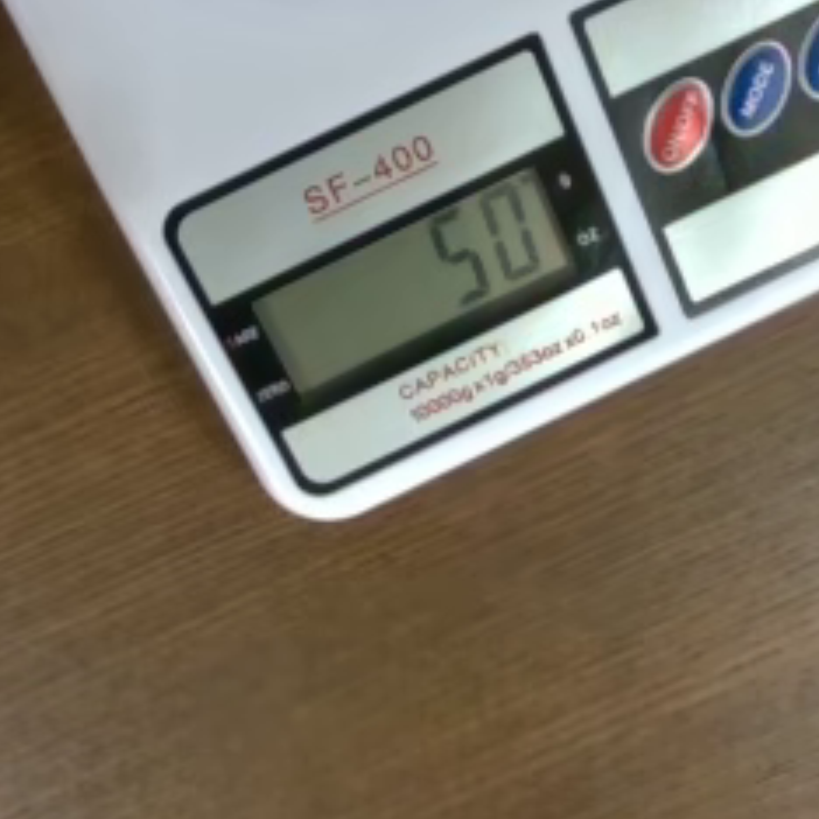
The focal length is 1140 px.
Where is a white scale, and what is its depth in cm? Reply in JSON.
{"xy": [533, 43], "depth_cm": 18.1}
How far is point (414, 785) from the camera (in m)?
0.225
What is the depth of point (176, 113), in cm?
17.7
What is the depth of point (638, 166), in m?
0.190
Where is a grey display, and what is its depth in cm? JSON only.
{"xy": [470, 260], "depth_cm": 19.0}
